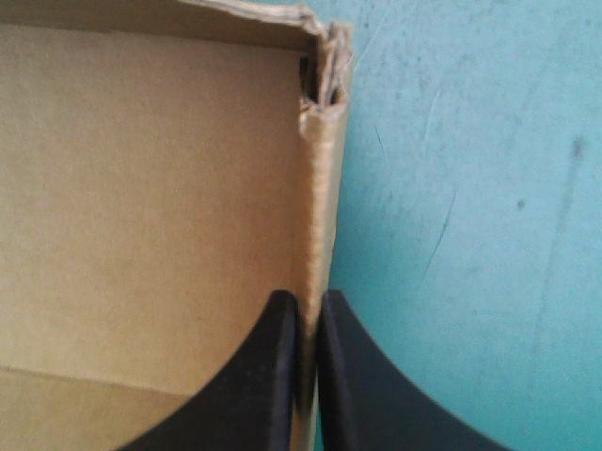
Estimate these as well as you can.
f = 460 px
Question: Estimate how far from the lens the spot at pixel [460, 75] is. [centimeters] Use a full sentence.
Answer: From the viewpoint of this photo, the spot at pixel [460, 75] is 22.5 centimeters away.

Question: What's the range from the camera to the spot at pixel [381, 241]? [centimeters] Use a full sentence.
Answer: Seen from the camera, the spot at pixel [381, 241] lies at a depth of 23.1 centimeters.

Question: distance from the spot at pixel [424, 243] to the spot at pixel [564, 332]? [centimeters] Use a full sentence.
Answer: The spot at pixel [424, 243] and the spot at pixel [564, 332] are 7.7 centimeters apart.

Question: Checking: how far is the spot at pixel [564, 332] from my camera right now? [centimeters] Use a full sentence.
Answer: The camera depth at the spot at pixel [564, 332] is 22.4 centimeters.

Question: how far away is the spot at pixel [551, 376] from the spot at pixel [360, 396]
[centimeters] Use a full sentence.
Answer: A string stretched from the spot at pixel [360, 396] to the spot at pixel [551, 376] would measure 19.5 centimeters.

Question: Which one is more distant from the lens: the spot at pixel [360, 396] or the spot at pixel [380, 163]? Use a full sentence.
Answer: Between the spot at pixel [360, 396] and the spot at pixel [380, 163], the more distant from the lens is the spot at pixel [380, 163].

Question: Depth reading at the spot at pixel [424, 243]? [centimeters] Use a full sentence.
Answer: Along the camera's viewing axis, the spot at pixel [424, 243] is 22.9 centimeters out.

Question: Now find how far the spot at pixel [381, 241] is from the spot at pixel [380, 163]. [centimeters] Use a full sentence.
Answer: The 3D distance between the spot at pixel [380, 163] and the spot at pixel [381, 241] comes to 3.9 centimeters.

